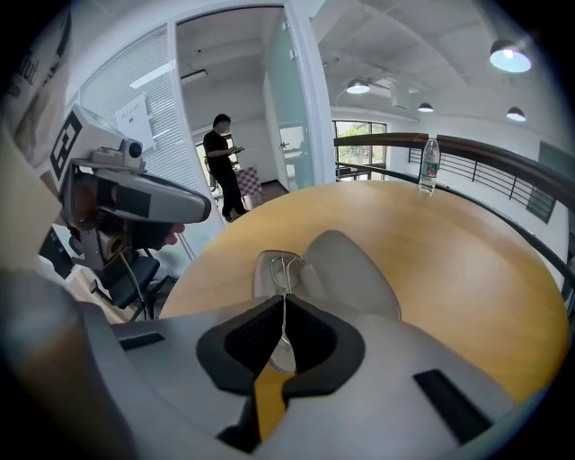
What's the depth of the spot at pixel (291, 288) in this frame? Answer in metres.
Close to 0.179 m.
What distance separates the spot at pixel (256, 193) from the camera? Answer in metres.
Roughly 2.505 m.
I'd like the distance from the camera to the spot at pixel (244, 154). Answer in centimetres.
Its depth is about 328.9 cm.
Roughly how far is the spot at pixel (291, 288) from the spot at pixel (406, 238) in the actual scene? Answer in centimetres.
24.5 cm
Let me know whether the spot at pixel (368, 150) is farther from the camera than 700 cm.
No
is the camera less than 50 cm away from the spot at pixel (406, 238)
Yes
